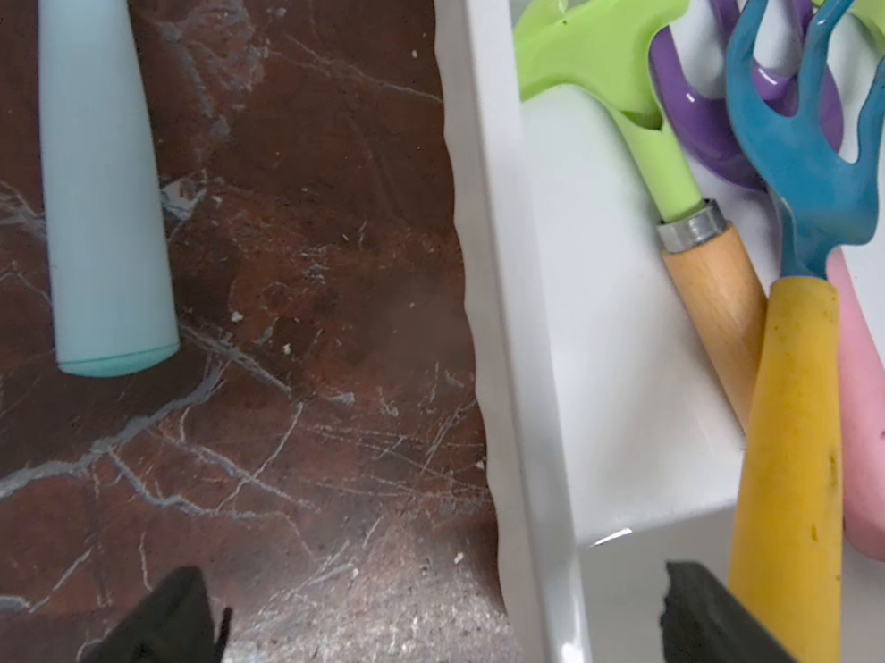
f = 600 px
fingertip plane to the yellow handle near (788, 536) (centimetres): 4.0
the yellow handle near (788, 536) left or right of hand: right
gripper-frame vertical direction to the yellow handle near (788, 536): down
